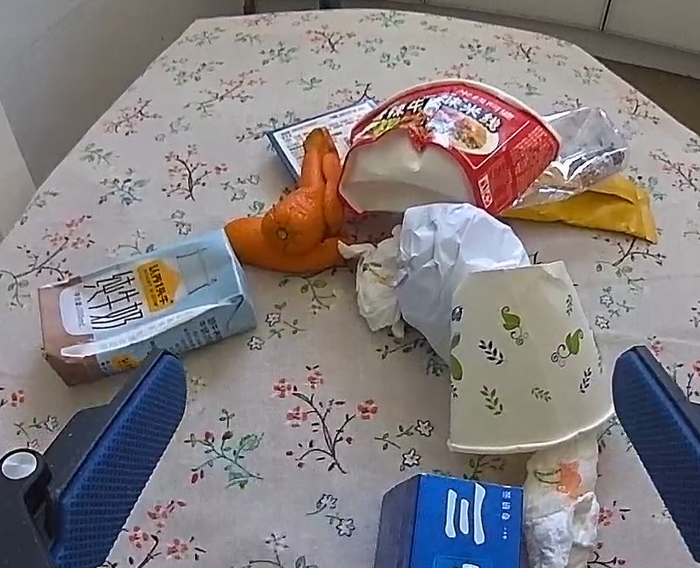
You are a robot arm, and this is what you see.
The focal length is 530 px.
The red noodle bowl at (446, 156) or the crumpled tissue at (561, 522), farther from camera? Answer: The red noodle bowl, it's more distant.
The flat printed card at (290, 146) or point (531, 420), farther from camera? Answer: The flat printed card at (290, 146), it's more distant.
The yellow packet at (608, 214) or the milk carton at (145, 309), farther from camera? Answer: The yellow packet, it's more distant.
Point (541, 168) or the paper cup at (522, 369), farther from camera? Answer: Point (541, 168), it's more distant.
Point (122, 32) or point (412, 357), farther from camera? Answer: Point (122, 32), it's more distant.
Point (371, 563) or point (62, 169), farther from camera? Answer: Point (62, 169), it's more distant.
Estimate how far from the lens point (379, 389) is. In inches, please. Answer: Roughly 10.7 inches from the viewpoint.
